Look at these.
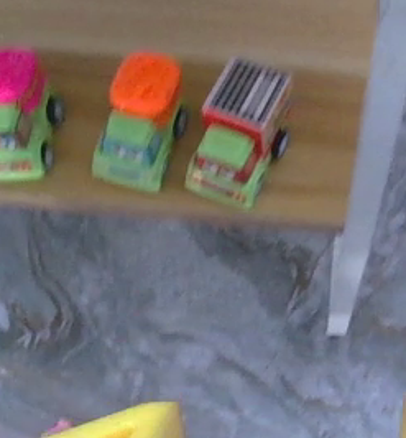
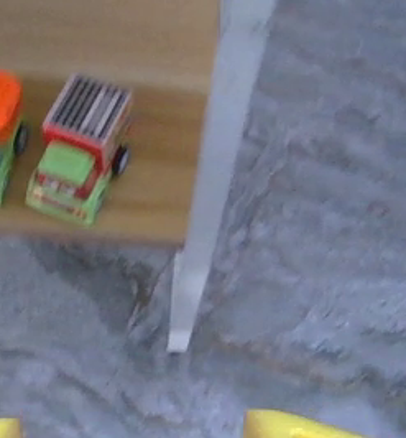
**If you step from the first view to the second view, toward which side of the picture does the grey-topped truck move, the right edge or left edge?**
left edge

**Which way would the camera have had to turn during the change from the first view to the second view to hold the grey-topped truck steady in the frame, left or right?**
left

